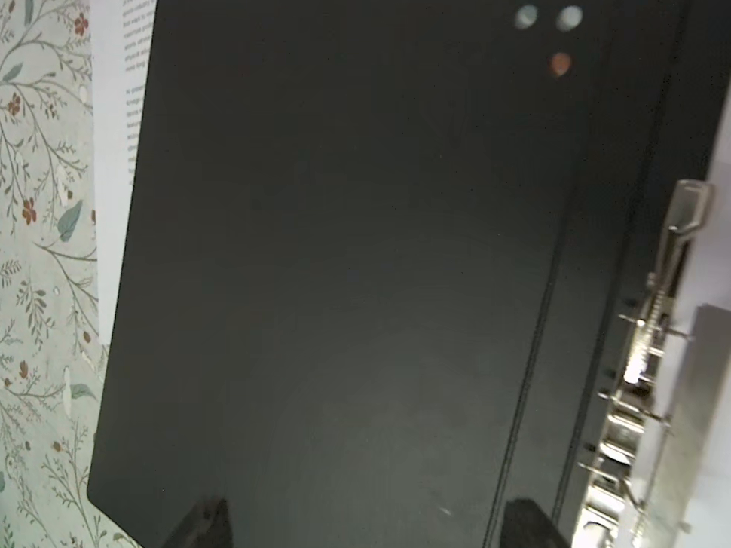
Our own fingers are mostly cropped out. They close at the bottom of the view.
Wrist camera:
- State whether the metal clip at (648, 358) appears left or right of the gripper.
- Right
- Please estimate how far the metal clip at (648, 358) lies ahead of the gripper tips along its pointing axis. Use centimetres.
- 6.6 cm
